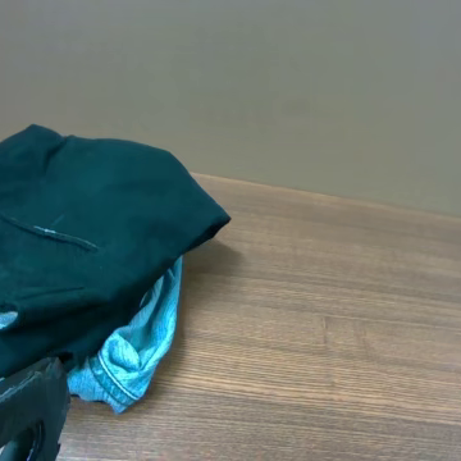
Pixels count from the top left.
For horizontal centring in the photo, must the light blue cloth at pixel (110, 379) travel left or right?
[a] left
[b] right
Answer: b
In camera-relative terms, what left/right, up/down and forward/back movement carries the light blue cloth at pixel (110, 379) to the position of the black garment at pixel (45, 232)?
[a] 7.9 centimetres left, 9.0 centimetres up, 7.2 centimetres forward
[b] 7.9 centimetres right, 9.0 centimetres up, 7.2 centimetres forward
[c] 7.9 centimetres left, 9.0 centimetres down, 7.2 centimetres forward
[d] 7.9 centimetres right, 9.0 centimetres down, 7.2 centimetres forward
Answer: a
